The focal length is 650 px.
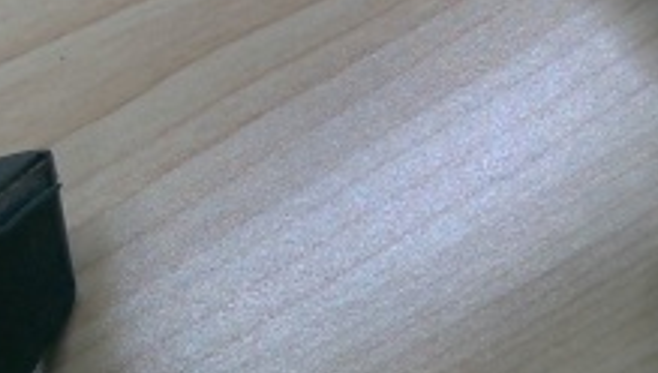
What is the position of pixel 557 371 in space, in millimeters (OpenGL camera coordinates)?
(34, -27, -95)

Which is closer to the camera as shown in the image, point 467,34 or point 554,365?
point 554,365

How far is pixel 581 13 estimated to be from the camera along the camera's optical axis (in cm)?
11.8

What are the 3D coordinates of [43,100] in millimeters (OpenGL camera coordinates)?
(-48, 14, -112)

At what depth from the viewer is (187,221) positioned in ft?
0.340

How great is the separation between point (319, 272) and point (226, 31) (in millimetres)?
47

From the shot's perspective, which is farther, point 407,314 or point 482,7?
point 482,7

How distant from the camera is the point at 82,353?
3.80 inches

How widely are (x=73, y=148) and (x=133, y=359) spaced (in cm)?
3.6

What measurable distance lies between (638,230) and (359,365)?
0.050m

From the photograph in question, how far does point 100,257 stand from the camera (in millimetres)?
102

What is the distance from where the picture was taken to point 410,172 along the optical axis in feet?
0.349

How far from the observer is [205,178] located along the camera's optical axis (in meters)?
0.106

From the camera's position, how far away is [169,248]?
4.02 inches

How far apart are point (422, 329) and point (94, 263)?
0.051 meters

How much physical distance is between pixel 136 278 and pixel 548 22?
84 mm

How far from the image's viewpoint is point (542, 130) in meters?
0.109

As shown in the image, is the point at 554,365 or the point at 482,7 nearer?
the point at 554,365

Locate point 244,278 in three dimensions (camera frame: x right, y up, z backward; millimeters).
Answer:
(-13, -14, -100)

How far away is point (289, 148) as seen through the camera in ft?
0.355
